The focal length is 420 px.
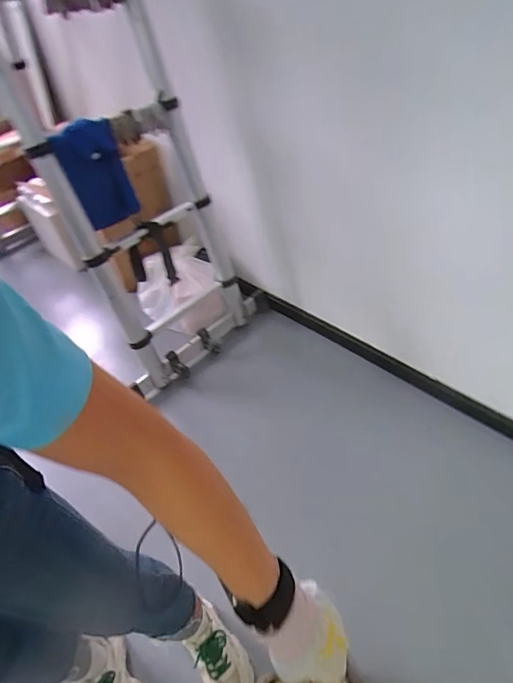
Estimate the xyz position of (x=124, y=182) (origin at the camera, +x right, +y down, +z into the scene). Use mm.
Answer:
(-352, -425, 1115)

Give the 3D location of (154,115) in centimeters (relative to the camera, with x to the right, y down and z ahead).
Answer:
(-28.4, -63.2, 116.9)

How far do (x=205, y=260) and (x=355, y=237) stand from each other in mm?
592

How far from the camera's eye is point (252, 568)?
34.6cm

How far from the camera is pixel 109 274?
4.149 feet

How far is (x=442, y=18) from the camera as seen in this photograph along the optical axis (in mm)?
548

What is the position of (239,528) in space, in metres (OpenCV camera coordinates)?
(-0.014, 0.150, 0.336)

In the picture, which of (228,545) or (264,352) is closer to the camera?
(228,545)

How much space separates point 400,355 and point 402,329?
3.69 inches

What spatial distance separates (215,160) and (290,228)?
313 millimetres

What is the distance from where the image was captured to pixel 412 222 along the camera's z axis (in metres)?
1.028

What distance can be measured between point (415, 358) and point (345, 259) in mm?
395

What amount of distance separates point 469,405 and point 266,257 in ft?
2.649

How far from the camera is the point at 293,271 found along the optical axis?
4.752 ft

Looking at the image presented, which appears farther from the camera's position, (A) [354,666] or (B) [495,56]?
(A) [354,666]

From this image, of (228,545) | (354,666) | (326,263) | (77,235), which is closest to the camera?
(228,545)

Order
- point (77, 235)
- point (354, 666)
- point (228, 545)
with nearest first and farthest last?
point (228, 545), point (354, 666), point (77, 235)

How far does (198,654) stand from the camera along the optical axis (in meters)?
0.857

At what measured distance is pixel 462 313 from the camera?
3.890 feet

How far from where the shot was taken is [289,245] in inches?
53.43

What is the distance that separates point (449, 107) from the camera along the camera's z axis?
0.912 m

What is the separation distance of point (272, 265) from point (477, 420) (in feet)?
2.705

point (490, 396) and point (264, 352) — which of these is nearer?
point (490, 396)
